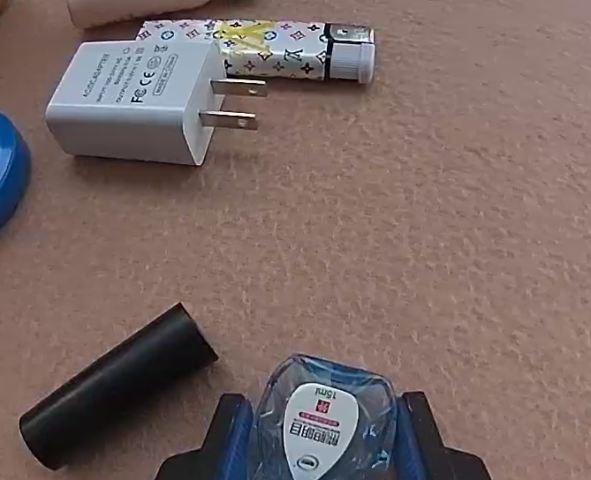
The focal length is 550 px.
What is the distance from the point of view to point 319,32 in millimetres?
168

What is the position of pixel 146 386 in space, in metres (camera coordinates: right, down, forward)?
(-0.035, 0.033, 0.120)

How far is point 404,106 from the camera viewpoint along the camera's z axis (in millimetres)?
165

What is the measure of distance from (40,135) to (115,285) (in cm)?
6.8

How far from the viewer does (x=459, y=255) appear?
0.14 metres

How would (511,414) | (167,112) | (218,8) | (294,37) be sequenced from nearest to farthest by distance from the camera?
1. (511,414)
2. (167,112)
3. (294,37)
4. (218,8)

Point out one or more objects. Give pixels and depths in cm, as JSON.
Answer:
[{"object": "patterned lighter", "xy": [266, 49], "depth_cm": 16.6}, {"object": "white charger", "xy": [142, 102], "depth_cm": 14.3}, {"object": "small blue bottle", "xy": [323, 442], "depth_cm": 10.4}]

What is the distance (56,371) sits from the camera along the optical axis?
0.441 feet

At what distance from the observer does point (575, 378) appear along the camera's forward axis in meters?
0.12

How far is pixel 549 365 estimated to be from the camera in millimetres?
126

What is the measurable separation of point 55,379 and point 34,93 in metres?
0.11

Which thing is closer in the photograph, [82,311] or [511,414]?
[511,414]

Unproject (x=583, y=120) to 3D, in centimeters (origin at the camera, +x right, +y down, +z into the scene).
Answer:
(9.4, -4.1, 15.9)

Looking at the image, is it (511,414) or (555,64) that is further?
(555,64)

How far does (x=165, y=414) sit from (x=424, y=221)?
8.5 centimetres

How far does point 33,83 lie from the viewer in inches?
7.22

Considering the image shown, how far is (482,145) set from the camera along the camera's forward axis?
157 millimetres

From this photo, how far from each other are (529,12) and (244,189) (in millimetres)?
131
